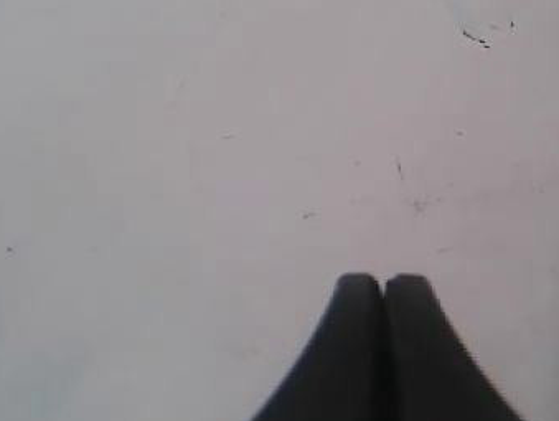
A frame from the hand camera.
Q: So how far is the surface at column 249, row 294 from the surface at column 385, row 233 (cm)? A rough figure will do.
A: Just about 5cm.
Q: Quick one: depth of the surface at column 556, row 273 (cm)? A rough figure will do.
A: I'd say 24cm.
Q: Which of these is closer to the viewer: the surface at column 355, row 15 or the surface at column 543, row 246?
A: The surface at column 543, row 246 is nearer the lens.
